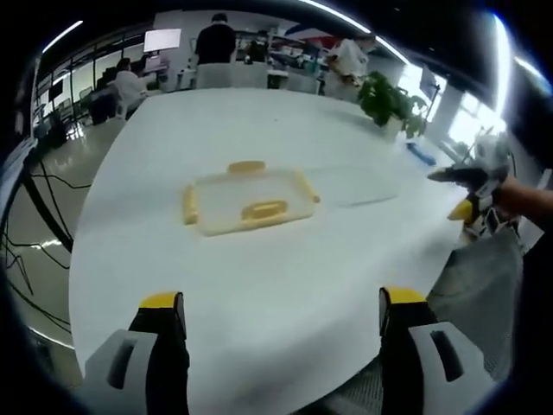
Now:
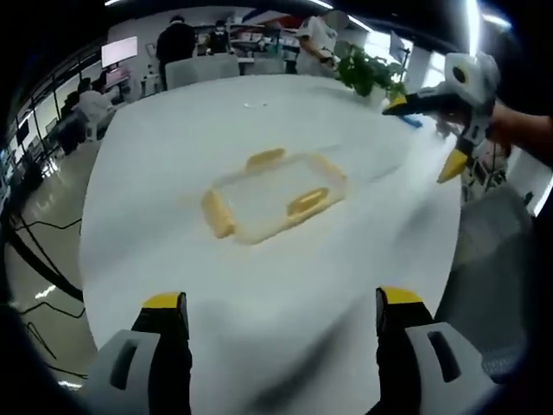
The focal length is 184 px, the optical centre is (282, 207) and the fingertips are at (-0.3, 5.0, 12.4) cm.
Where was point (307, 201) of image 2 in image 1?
[262, 210]
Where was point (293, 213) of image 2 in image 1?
[247, 217]
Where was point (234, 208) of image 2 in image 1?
[203, 203]
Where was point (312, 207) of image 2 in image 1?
[269, 217]
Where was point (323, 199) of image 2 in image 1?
[283, 212]
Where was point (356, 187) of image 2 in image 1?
[327, 209]
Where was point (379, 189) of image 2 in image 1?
[352, 216]
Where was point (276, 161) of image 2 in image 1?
[257, 171]
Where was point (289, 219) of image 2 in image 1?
[243, 222]
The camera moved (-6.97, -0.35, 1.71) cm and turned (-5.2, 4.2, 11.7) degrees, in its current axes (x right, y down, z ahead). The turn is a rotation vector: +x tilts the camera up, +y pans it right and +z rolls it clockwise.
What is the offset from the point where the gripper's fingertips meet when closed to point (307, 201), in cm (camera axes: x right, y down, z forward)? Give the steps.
In image 1: (262, 210)
Lens distortion: small
With the camera's turn undone = (262, 210) rotated by (5.2, -4.2, -11.7) degrees = (248, 199)
Disparity in x = 248 - 307 = -59 px
Pixels from centre = 248 - 282 = -34 px
Depth = (focal length × move right - pixels from centre × move ahead) / disparity = (184 × (-6.97) - (-34) × 1.71) / (-59) = (-1282.48 - (-58.14)) / (-59) = -1224.34 / (-59) = 20.8 cm
Right of the camera = (x - centre x) × depth / focal length = (307 - 282) × 20.8 / 184 = 2.8 cm
Down from the camera = (y - centre y) × depth / focal length = (201 - 207) × 20.8 / 184 = -0.7 cm
From the fingertips = (right, down, depth) - fingertips = (2.8, -0.7, 20.8) - (-0.3, 5.0, 12.4) = (3.1, -5.7, 8.4) cm
Between the fingers? no
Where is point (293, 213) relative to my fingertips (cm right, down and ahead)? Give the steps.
In image 1: (247, 217)
Lens distortion: small
With the camera's turn undone = (247, 217) rotated by (5.2, -4.2, -11.7) degrees = (234, 209)
Disparity in x = 234 - 293 = -59 px
Pixels from centre = 234 - 282 = -48 px
Depth = (focal length × move right - pixels from centre × move ahead) / disparity = (184 × (-6.97) - (-48) × 1.71) / (-59) = (-1282.48 - (-82.08)) / (-59) = -1200.4 / (-59) = 20.3 cm
Right of the camera = (x - centre x) × depth / focal length = (293 - 282) × 20.3 / 184 = 1.2 cm
Down from the camera = (y - centre y) × depth / focal length = (213 - 207) × 20.3 / 184 = 0.7 cm
From the fingertips = (right, down, depth) - fingertips = (1.2, 0.7, 20.3) - (-0.3, 5.0, 12.4) = (1.5, -4.3, 7.9) cm
Between the fingers? no
